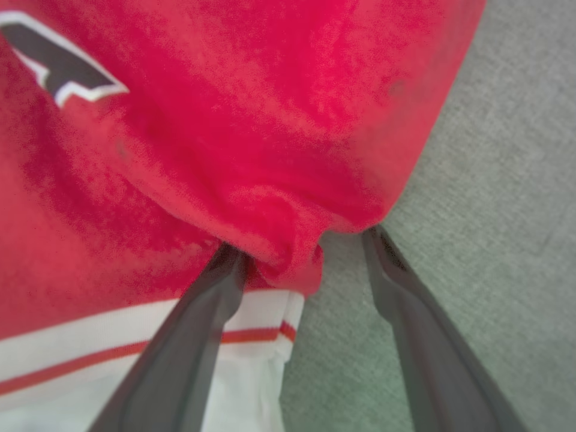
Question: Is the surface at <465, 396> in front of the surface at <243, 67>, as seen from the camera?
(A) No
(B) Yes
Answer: B

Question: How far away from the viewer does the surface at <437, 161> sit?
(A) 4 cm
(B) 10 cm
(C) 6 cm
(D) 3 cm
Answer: B

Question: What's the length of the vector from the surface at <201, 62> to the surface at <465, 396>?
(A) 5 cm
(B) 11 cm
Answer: B

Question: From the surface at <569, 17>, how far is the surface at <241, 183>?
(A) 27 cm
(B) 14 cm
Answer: B

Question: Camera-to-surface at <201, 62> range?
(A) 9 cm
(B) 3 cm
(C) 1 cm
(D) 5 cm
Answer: A

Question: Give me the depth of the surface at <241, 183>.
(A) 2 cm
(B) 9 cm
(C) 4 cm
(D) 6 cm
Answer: B

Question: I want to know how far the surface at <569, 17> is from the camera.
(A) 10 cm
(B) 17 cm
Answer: A

